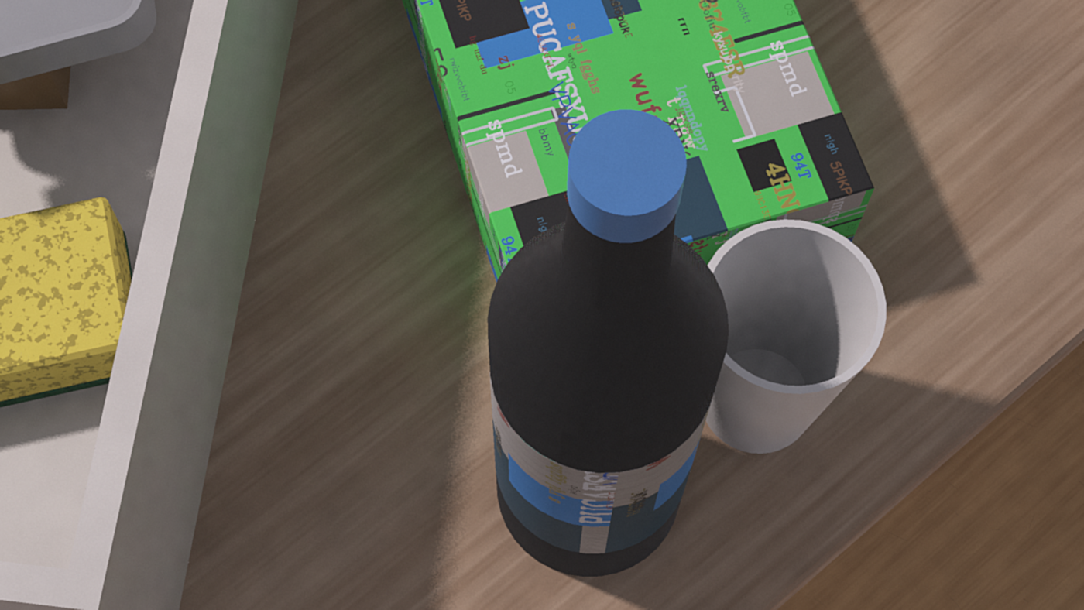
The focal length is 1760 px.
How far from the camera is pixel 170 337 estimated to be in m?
0.642

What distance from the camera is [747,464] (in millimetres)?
730

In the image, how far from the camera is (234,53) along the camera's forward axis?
693mm

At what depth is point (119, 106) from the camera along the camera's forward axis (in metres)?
0.786

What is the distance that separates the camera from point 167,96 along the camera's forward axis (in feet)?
2.586

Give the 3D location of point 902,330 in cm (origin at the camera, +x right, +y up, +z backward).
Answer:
(15.4, -1.1, -75.3)

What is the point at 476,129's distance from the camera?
28.40 inches

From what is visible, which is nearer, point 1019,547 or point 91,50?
point 91,50

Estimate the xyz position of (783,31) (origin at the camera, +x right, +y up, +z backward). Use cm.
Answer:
(10.1, 11.5, -74.0)

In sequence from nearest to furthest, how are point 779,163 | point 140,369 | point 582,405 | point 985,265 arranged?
1. point 582,405
2. point 140,369
3. point 779,163
4. point 985,265

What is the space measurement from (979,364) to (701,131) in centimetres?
15.6

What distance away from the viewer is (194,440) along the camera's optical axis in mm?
700

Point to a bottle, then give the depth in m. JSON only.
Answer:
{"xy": [604, 357], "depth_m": 0.513}

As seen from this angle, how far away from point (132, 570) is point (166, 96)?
250mm

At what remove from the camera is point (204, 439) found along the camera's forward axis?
716 millimetres

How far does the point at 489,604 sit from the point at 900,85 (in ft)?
0.984

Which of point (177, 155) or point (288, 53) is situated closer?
point (177, 155)

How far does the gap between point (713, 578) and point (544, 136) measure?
19.2 centimetres
